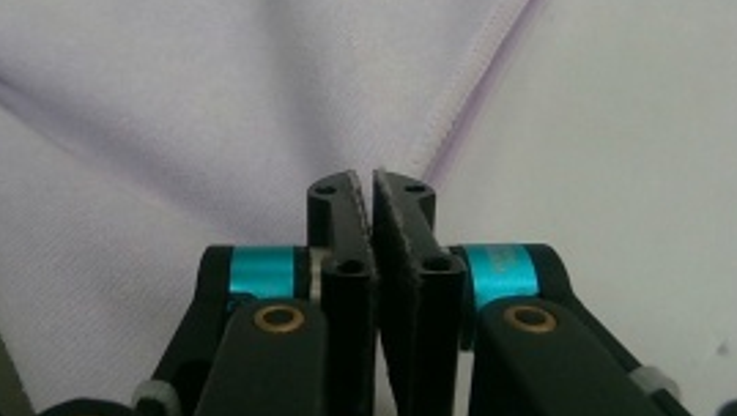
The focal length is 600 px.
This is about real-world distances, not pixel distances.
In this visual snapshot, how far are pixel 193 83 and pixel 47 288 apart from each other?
71 millimetres

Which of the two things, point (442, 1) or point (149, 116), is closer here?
point (149, 116)

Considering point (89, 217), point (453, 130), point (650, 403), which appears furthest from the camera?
point (453, 130)

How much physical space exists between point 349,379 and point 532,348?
0.085 feet

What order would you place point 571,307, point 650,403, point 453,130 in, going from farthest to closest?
1. point 453,130
2. point 571,307
3. point 650,403

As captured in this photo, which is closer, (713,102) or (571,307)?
(571,307)

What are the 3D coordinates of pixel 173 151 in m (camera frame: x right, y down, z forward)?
(-0.052, -0.015, 0.156)

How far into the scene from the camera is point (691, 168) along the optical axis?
15.5 centimetres

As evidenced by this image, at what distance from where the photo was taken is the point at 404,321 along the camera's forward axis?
0.082 meters

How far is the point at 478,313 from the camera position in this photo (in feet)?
0.264

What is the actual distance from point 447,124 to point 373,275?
0.094 meters

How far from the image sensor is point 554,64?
0.573 ft

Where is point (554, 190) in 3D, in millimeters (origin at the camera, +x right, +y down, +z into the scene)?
(46, -4, 154)

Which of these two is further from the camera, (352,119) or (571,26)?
(571,26)

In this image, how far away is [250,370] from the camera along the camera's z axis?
60mm

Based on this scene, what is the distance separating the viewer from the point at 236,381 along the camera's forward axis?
0.058m

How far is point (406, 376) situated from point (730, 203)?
10.8cm

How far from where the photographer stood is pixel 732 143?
0.159 metres

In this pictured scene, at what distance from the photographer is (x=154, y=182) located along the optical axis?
0.508 ft

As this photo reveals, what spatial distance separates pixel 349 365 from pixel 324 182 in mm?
39

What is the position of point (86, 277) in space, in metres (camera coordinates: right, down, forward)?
(-0.065, 0.016, 0.130)

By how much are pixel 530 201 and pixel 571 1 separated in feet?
0.239

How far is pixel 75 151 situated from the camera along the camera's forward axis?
0.529 feet
